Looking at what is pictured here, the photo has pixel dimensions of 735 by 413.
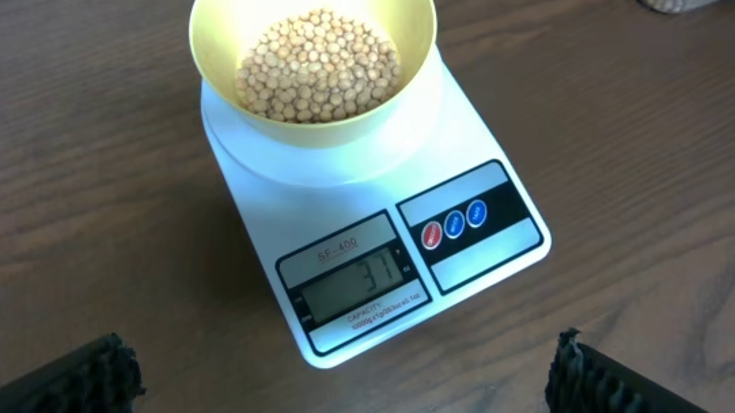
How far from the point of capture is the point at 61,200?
0.259 meters

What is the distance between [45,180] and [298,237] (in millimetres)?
169

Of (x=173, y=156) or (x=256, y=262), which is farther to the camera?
(x=173, y=156)

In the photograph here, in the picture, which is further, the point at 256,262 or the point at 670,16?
the point at 670,16

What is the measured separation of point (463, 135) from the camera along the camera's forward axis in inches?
10.36

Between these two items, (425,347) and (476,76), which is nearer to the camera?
(425,347)

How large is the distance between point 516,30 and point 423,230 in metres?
0.178

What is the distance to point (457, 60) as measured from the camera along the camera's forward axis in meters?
0.310

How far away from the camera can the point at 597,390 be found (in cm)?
8.1

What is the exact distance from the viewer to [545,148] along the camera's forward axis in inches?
11.35

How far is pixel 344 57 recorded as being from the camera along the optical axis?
0.807 ft

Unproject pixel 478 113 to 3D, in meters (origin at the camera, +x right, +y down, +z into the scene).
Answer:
(0.073, -0.061, 0.295)

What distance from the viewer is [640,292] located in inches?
10.13

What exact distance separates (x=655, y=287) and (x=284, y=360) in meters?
0.215

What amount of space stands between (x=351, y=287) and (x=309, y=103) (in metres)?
0.099

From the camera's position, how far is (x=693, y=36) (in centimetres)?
32.8

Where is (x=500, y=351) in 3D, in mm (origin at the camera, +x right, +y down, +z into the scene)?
(72, 79, 241)

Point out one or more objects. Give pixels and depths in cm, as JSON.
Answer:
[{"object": "white scale", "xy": [315, 205], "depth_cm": 24.1}, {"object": "pale-yellow bowl", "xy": [314, 50], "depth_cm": 24.7}]
